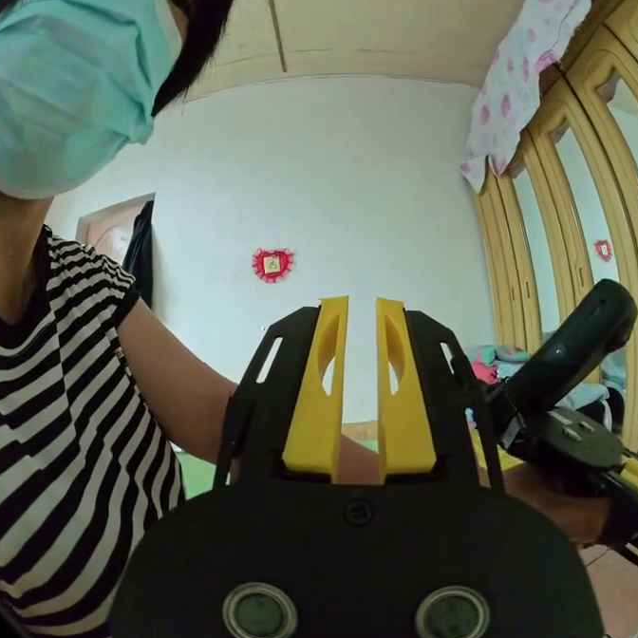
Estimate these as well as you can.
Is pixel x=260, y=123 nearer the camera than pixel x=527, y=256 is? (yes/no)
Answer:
no
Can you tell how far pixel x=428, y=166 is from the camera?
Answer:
The camera's distance to pixel x=428, y=166 comes out to 2.72m.
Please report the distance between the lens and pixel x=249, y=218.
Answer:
Pixel x=249, y=218 is at a depth of 3.07m.
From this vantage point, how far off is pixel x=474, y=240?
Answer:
The estimated depth of pixel x=474, y=240 from the camera is 2.69m.
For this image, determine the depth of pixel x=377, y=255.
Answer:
The distance from the camera to pixel x=377, y=255 is 2.87m.
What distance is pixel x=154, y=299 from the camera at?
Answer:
Looking through the camera, pixel x=154, y=299 is about 3.29m away.
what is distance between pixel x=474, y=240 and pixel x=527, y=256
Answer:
Pixel x=474, y=240 and pixel x=527, y=256 are 0.84m apart.
